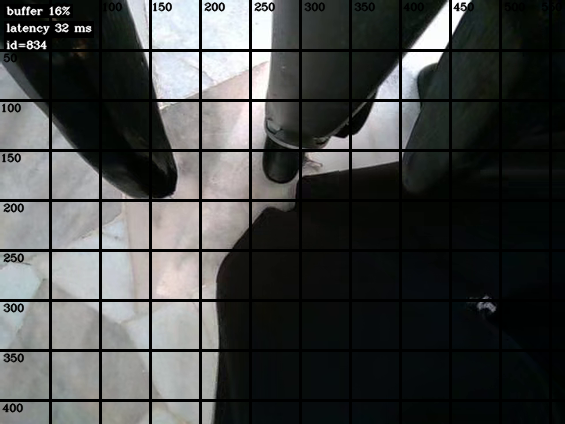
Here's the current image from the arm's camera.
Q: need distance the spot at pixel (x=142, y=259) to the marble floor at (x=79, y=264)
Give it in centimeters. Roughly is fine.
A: 11
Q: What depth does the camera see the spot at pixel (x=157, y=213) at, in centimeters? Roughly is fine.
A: 60
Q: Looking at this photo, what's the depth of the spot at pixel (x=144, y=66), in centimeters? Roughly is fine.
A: 8
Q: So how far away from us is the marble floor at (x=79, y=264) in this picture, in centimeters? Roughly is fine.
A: 59
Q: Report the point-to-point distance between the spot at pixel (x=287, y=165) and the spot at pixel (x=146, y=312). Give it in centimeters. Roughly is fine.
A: 35
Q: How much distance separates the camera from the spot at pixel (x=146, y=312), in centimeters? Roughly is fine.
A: 61
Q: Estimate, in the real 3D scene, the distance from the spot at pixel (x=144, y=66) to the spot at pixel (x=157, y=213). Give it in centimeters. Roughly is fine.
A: 55
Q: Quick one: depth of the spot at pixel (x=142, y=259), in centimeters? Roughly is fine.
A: 60
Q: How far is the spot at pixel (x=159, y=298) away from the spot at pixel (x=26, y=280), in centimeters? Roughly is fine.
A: 22
